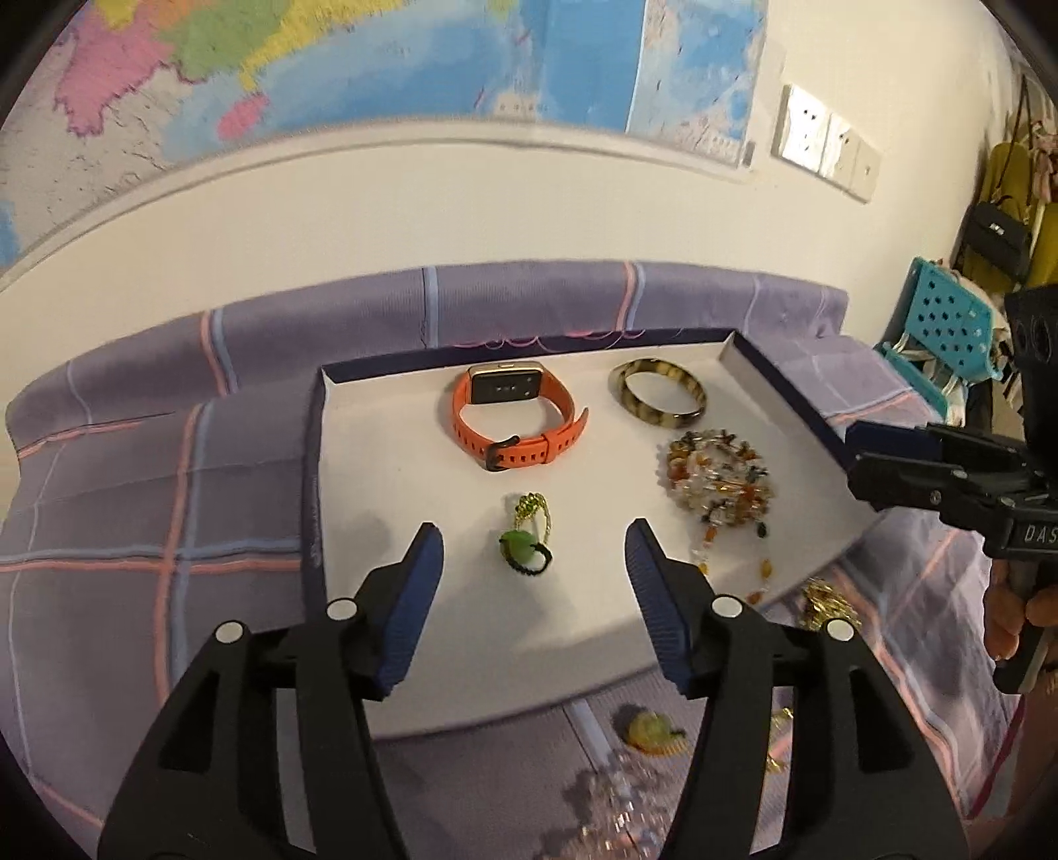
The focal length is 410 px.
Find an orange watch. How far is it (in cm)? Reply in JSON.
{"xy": [504, 380], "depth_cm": 22.8}
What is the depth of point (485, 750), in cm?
11.2
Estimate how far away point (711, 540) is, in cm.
18.6
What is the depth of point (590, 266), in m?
0.313
